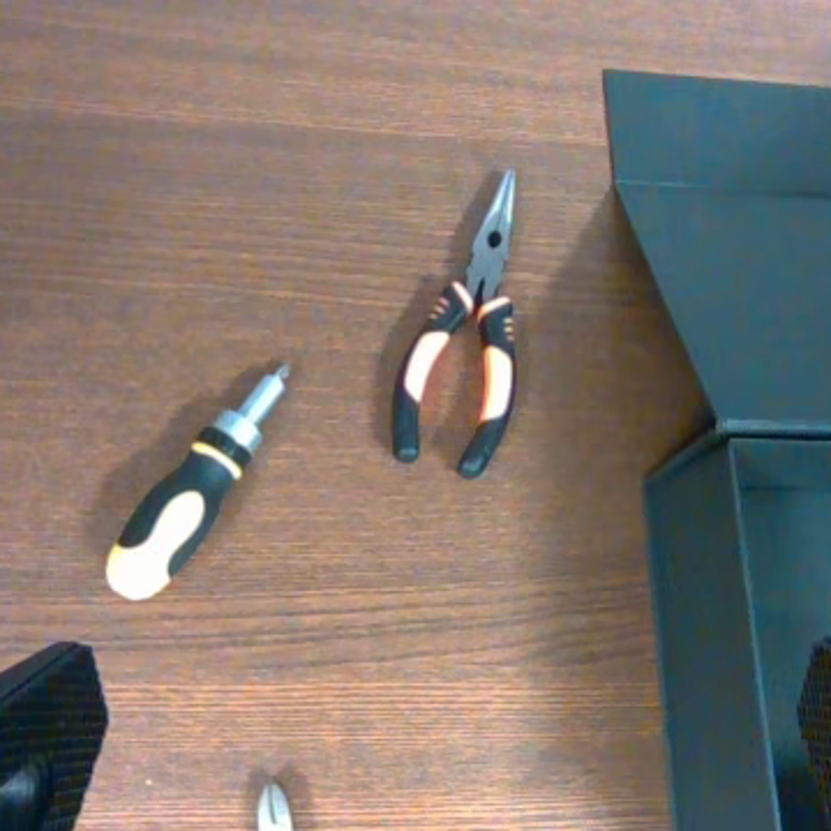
[request] my fingertips and the screwdriver, less than 0.1 m apart? Answer yes or no.
[reply] no
